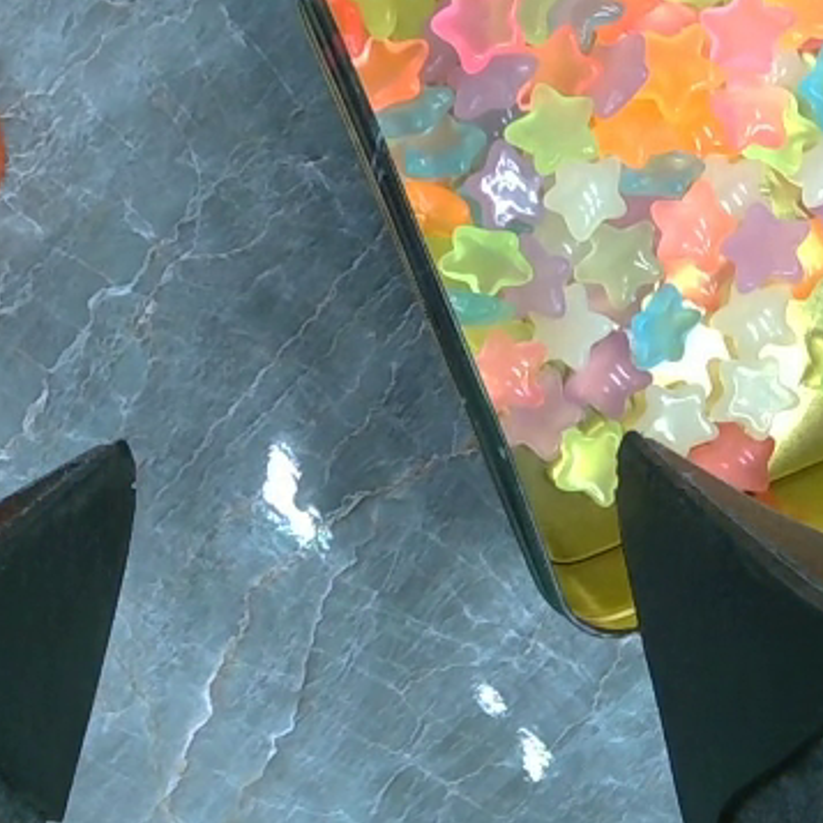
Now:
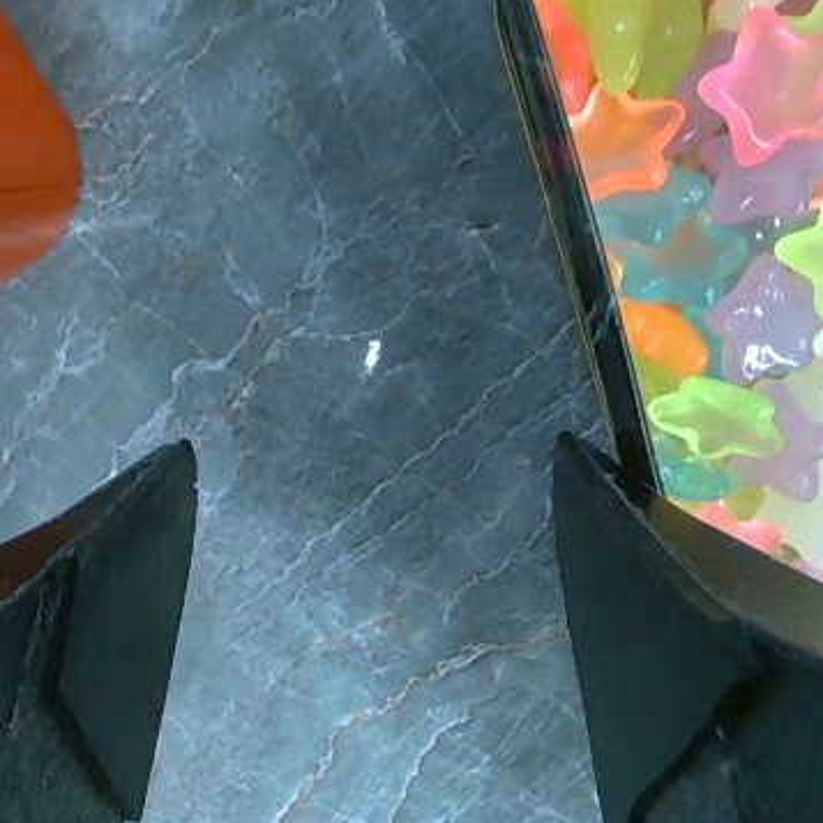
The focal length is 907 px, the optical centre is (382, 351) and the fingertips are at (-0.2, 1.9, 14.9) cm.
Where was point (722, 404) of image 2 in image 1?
[484, 240]
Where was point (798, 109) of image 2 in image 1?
[497, 33]
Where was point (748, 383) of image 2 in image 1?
[500, 228]
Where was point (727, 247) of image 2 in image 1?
[470, 134]
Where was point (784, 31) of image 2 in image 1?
out of view
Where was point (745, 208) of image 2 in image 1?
[477, 105]
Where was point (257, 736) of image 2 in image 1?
[184, 609]
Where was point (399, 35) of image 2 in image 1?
[240, 28]
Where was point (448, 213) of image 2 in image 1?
[289, 151]
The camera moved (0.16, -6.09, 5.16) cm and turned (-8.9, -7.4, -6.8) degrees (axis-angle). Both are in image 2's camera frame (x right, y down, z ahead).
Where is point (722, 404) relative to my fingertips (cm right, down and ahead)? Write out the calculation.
In image 1: (484, 240)
Lens distortion: small
Corrected for the turn = (484, 240) rotated by (8.9, 7.4, 6.8) degrees = (632, 110)
Disparity in y = 110 − 404 = -294 px
Pixels from centre = 110 − 351 = -241 px
Depth = (focal length × move down − pixels from centre × move ahead) ÷ disparity = (907 × (-6.09) − (-241) × 5.16) ÷ (-294) = (-5523.63 − (-1243.56)) ÷ (-294) = -4280.07 ÷ (-294) = 14.6 cm
Right of the camera = (x − centre x) × depth ÷ focal length = (722 − 382) × 14.6 ÷ 907 = 5.5 cm
Down from the camera = (y − centre y) × depth ÷ focal length = (404 − 351) × 14.6 ÷ 907 = 0.9 cm
Offset = (right, down, depth) − fingertips = (5.5, 0.9, 14.6) − (-0.2, 1.9, 14.9) = (5.7, -1.0, -0.3) cm
Between the fingers? no
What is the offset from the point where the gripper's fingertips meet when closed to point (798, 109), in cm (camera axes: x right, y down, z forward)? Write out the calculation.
In image 1: (497, 33)
Lens distortion: small
Corrected for the turn = (497, 33) rotated by (8.9, 7.4, 6.8) degrees = (681, -123)
Disparity in y = -123 − 109 = -232 px
Pixels from centre = -123 − 351 = -474 px
Depth = (focal length × move down − pixels from centre × move ahead) ÷ disparity = (907 × (-6.09) − (-474) × 5.16) ÷ (-232) = (-5523.63 − (-2445.84)) ÷ (-232) = -3077.79 ÷ (-232) = 13.3 cm
Right of the camera = (x − centre x) × depth ÷ focal length = (798 − 382) × 13.3 ÷ 907 = 6.1 cm
Down from the camera = (y − centre y) × depth ÷ focal length = (109 − 351) × 13.3 ÷ 907 = -3.5 cm
Offset = (right, down, depth) − fingertips = (6.1, -3.5, 13.3) − (-0.2, 1.9, 14.9) = (6.3, -5.4, -1.6) cm
Between the fingers? no
